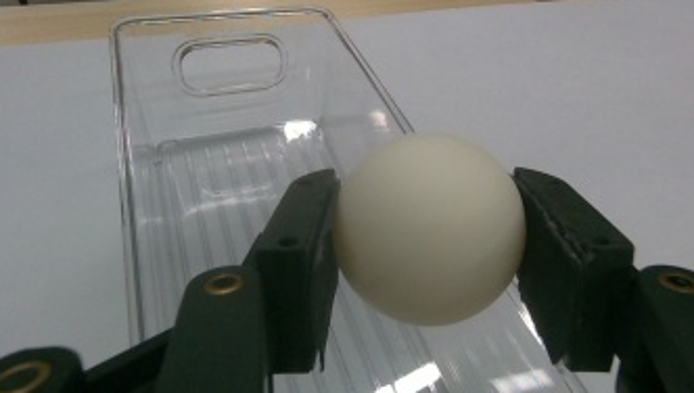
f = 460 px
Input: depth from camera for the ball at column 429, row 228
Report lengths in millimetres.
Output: roughly 69 millimetres
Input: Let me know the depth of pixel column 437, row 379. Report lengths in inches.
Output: roughly 7.3 inches
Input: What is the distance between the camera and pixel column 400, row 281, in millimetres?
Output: roughly 77 millimetres
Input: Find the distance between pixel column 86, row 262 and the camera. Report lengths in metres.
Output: roughly 0.209 metres
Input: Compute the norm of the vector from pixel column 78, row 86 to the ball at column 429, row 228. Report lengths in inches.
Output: roughly 11.3 inches
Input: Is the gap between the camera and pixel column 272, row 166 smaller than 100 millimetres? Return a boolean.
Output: false
